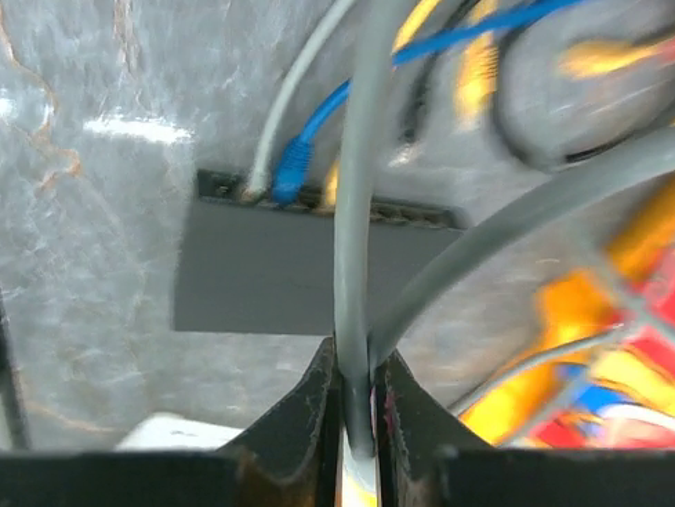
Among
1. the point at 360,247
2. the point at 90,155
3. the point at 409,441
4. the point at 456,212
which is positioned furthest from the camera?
the point at 456,212

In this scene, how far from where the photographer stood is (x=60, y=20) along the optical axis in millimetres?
218

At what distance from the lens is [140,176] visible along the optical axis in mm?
274

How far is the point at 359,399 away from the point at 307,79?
0.180 metres

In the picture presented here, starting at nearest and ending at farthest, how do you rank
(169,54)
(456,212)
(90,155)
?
(169,54) < (90,155) < (456,212)

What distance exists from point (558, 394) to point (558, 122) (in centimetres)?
22.5

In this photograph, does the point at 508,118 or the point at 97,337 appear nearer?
the point at 508,118

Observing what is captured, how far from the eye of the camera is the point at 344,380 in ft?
0.366

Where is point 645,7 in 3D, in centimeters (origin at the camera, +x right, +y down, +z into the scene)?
(15.2, -12.2, 26.1)

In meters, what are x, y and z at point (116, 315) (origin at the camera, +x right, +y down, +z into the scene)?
(-0.137, 0.039, 0.343)

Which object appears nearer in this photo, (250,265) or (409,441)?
(409,441)

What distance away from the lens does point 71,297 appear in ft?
1.063

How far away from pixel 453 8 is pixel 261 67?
9.0 centimetres

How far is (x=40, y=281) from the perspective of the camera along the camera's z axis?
310mm

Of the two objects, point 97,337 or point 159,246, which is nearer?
point 159,246

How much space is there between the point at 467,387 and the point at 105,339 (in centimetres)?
32.6

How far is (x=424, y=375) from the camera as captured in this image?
0.477 metres

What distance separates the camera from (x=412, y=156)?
0.299 metres

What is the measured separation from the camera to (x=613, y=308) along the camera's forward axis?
1.224ft

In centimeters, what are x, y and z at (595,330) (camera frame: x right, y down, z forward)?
(18.8, 5.6, 38.0)

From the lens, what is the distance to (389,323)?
12.0 cm

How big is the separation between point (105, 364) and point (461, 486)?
38.5cm

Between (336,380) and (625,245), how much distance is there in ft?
1.055
